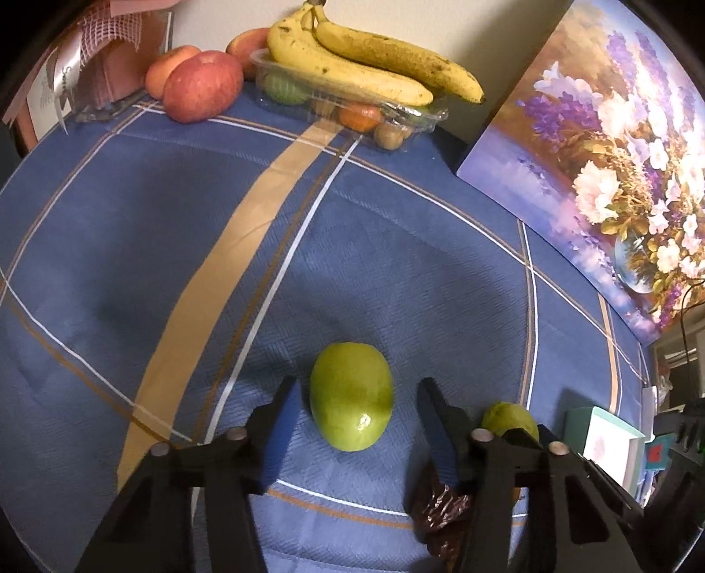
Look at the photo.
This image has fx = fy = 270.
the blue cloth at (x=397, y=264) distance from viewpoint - 17.3 cm.
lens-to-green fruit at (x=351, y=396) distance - 10.6 cm.
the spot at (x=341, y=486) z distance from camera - 11.9 cm.
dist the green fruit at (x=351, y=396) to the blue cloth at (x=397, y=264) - 9.7 cm.
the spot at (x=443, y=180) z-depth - 22.8 cm.
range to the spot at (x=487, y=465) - 6.1 cm.
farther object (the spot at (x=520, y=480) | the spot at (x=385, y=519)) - The spot at (x=385, y=519).
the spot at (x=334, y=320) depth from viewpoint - 14.8 cm.
